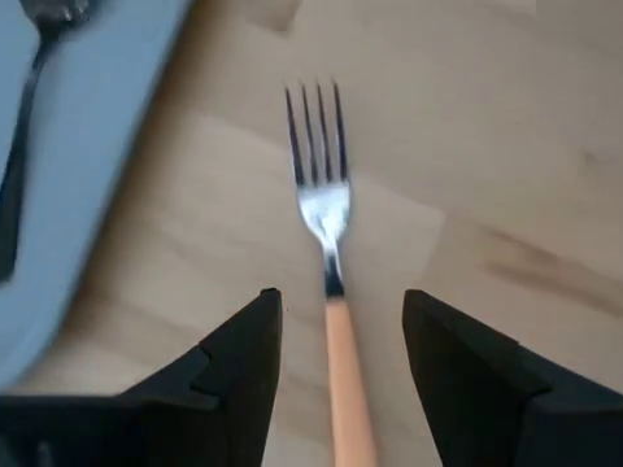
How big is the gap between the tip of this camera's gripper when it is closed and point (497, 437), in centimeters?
5.0

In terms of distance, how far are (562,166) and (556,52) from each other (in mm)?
49

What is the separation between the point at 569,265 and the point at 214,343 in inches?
6.67

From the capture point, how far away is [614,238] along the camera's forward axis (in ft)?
0.60

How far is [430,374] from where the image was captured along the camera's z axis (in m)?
0.09

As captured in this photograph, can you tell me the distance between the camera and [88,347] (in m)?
0.20

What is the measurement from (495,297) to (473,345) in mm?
123

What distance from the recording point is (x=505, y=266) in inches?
7.26

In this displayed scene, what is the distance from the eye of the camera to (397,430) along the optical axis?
188 millimetres

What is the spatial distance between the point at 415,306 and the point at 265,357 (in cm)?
3.7

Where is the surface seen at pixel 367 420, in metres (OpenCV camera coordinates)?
(0.025, 0.083, 0.187)

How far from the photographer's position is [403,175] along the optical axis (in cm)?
18.6

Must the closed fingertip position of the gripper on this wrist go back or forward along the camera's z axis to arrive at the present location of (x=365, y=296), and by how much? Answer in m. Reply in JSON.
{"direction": "forward", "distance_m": 0.079}

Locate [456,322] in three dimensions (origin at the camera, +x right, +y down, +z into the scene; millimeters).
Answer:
(29, 18, 85)

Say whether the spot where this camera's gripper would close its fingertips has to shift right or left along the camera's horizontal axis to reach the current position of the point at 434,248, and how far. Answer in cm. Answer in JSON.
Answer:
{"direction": "right", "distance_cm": 4.4}

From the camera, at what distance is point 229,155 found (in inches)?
7.49

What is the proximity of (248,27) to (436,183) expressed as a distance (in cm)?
10.9

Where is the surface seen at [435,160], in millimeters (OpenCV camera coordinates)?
(54, -32, 185)

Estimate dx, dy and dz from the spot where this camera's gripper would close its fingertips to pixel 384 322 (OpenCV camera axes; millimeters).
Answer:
(23, 21, 78)

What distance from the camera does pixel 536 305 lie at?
18.4 cm

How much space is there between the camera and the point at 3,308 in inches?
7.56

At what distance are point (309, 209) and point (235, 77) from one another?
0.224 feet
